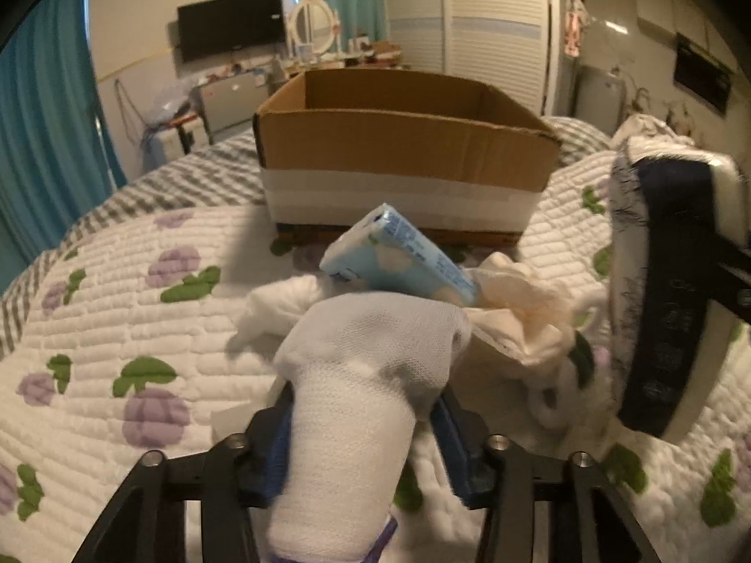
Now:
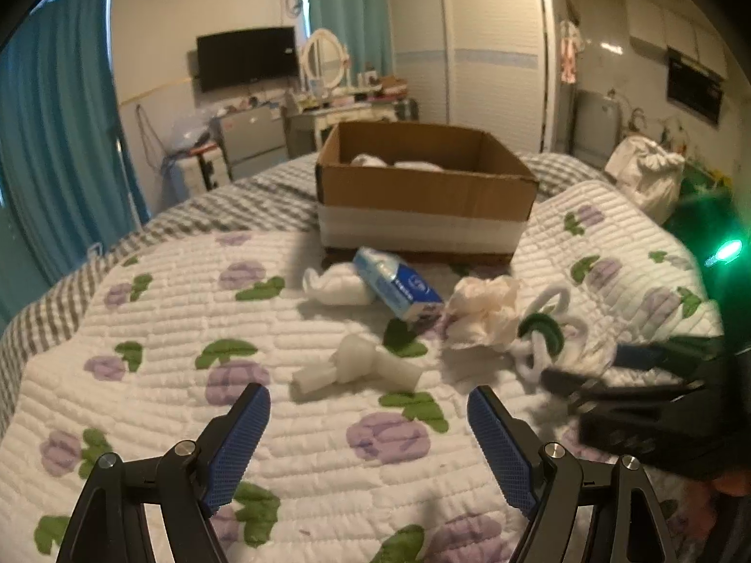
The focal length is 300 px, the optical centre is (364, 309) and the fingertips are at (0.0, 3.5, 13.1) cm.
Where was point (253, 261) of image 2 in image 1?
[188, 247]
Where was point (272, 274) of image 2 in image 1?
[208, 264]
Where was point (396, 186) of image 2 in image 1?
[368, 139]
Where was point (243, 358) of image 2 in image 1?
[160, 386]
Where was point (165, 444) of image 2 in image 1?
[87, 485]
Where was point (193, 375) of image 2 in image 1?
[111, 404]
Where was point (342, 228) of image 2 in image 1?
[294, 198]
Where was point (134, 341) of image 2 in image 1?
[64, 355]
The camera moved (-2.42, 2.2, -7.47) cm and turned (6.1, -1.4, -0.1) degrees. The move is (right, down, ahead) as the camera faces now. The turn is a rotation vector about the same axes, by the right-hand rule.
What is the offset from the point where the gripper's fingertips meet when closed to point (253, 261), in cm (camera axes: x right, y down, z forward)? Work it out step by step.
Match in image 1: (188, 247)
Lens distortion: too large to triangulate
Estimated depth ~ 29.7 cm
Right of the camera ~ -11.7 cm
Down from the camera ~ -5.0 cm
From the fingertips = (right, down, depth) - fingertips = (-11.7, -5.0, 29.7) - (0.0, 3.5, 13.1) = (-11.7, -8.5, 16.6) cm
Between the fingers? no
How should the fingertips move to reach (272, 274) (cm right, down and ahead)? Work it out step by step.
Match in image 1: (208, 264)
Lens distortion: too large to triangulate
Estimated depth ~ 28.8 cm
Right of the camera ~ -9.1 cm
Down from the camera ~ -3.5 cm
From the fingertips = (right, down, depth) - fingertips = (-9.1, -3.5, 28.8) - (0.0, 3.5, 13.1) = (-9.1, -7.0, 15.7) cm
Between the fingers? no
